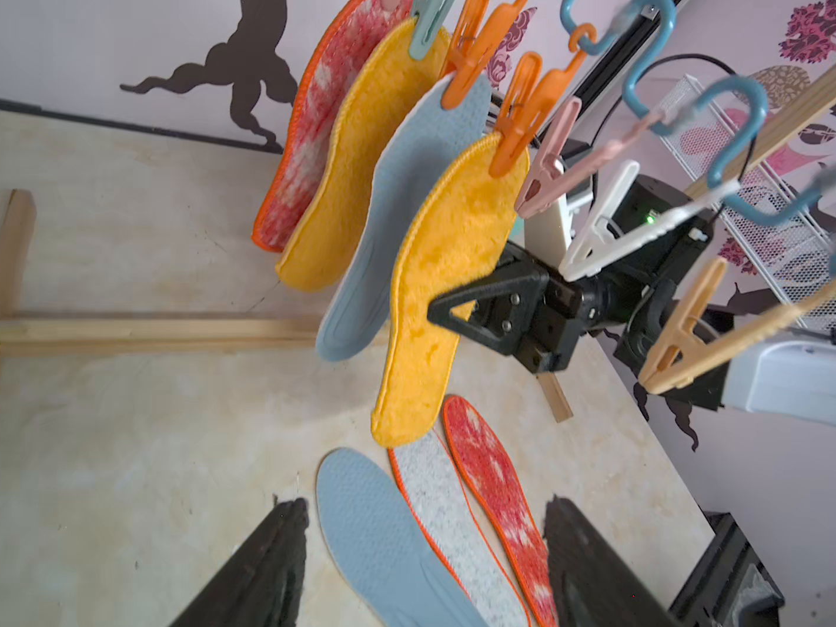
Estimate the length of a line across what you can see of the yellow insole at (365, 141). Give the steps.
True size: about 18.4 cm
Opposite edges: (296, 288), (408, 52)
Apparent size = sqrt((408 - 296)^2 + (288 - 52)^2) = 261 px
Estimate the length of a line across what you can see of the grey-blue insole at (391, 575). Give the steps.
True size: about 7.5 cm
Opposite edges: (361, 596), (431, 550)
Apparent size = sqrt((431 - 361)^2 + (596 - 550)^2) = 84 px
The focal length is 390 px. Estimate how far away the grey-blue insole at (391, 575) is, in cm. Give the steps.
Depth = focal length * true size / apparent size = 390 * 7.5 / 84 = 34.8 cm
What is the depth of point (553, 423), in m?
0.578
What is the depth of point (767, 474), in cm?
65.0
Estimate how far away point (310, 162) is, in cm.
28.2
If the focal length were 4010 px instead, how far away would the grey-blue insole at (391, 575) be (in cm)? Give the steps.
Depth = focal length * true size / apparent size = 4010 * 7.5 / 84 = 358.0 cm
